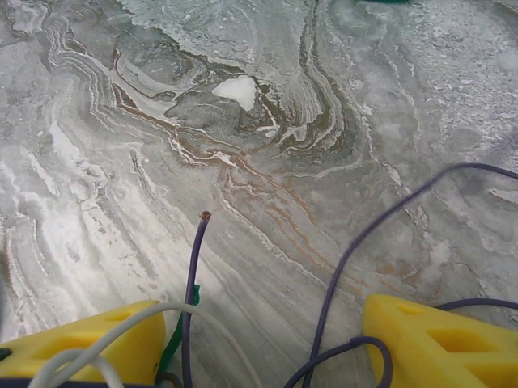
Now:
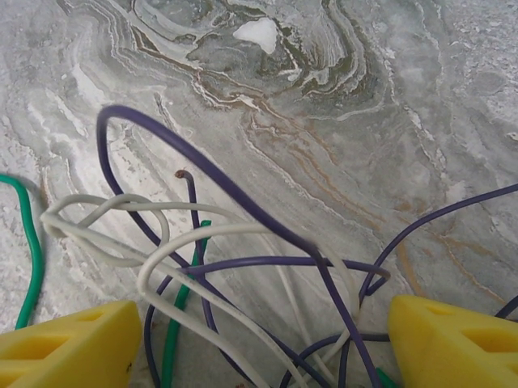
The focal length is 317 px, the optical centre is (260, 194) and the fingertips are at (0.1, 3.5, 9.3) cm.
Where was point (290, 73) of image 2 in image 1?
[268, 130]
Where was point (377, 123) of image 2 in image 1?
[356, 180]
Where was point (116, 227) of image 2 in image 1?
[80, 294]
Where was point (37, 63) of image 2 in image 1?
[15, 120]
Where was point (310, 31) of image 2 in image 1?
[288, 88]
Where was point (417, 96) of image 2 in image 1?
[395, 152]
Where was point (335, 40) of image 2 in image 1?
[312, 96]
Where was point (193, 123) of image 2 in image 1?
[168, 181]
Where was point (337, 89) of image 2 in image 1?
[315, 145]
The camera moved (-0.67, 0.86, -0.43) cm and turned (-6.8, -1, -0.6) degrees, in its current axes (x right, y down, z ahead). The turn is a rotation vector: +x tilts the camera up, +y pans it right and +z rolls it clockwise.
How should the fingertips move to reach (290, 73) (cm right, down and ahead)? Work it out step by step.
Same point in image 1: (268, 130)
Lens distortion: small
Corrected for the turn = (268, 130) rotated by (6.8, 1, 0.6) degrees = (275, 90)
Parallax in y = 90 − 73 = 17 px
Pixels from centre = 90 − 194 = -104 px
Depth = (focal length × move down − pixels from centre × move ahead) / parallax = (317 × 0.86 − (-104) × (-0.43)) / 17 = (272.62 − 44.72) / 17 = 227.9 / 17 = 13.4 cm
Right of the camera = (x − centre x) × depth / focal length = (290 − 260) × 13.4 / 317 = 1.3 cm
Down from the camera = (y − centre y) × depth / focal length = (73 − 194) × 13.4 / 317 = -5.1 cm
Offset = (right, down, depth) − fingertips = (1.3, -5.1, 13.4) − (0.1, 3.5, 9.3) = (1.2, -8.6, 4.1) cm
Between the fingers? no
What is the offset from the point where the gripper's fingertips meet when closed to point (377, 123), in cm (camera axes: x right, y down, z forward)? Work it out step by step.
Same point in image 1: (356, 180)
Lens distortion: small
Corrected for the turn = (356, 180) rotated by (6.8, 1, 0.6) degrees = (364, 143)
Parallax in y = 143 − 123 = 20 px
Pixels from centre = 143 − 194 = -51 px
Depth = (focal length × move down − pixels from centre × move ahead) / parallax = (317 × 0.86 − (-51) × (-0.43)) / 20 = (272.62 − 21.93) / 20 = 250.69 / 20 = 12.5 cm
Right of the camera = (x − centre x) × depth / focal length = (377 − 260) × 12.5 / 317 = 4.6 cm
Down from the camera = (y − centre y) × depth / focal length = (123 − 194) × 12.5 / 317 = -2.8 cm
Offset = (right, down, depth) − fingertips = (4.6, -2.8, 12.5) − (0.1, 3.5, 9.3) = (4.5, -6.3, 3.2) cm
Between the fingers? no
